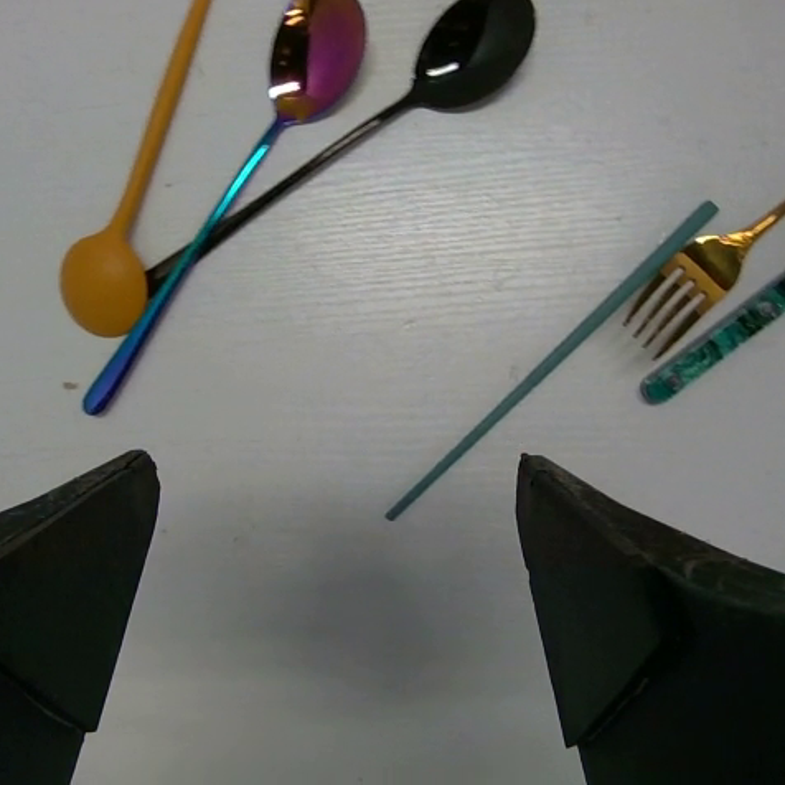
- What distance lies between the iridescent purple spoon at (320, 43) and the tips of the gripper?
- Roughly 7.5 in.
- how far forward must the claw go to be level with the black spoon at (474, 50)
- Roughly 7.3 in.
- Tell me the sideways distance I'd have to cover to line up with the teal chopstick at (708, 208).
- Right: 5.9 in.
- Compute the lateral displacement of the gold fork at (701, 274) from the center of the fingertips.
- Right: 5.8 in.
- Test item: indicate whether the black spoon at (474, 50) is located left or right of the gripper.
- Right.
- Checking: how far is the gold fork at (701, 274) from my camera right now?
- Roughly 10.5 in.
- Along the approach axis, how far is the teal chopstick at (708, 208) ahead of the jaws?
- Roughly 5.8 in.
